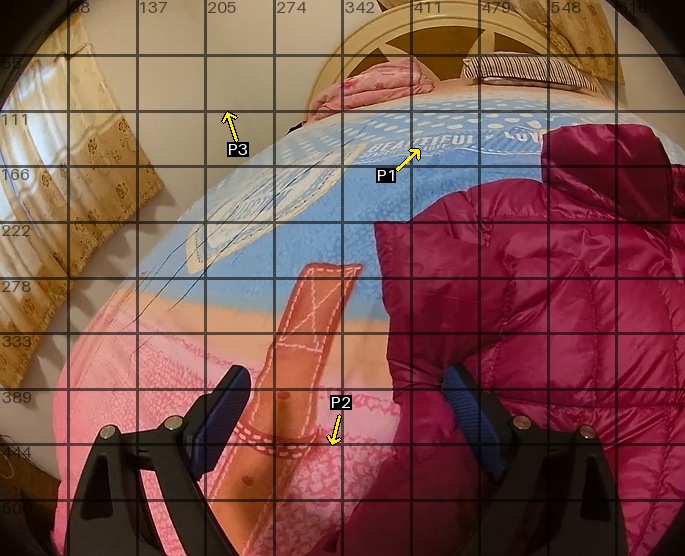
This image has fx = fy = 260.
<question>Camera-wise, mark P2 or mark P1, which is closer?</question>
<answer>mark P2</answer>
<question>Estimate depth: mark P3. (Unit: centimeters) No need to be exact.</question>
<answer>about 137cm</answer>
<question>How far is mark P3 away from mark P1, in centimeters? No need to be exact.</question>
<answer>about 176cm</answer>
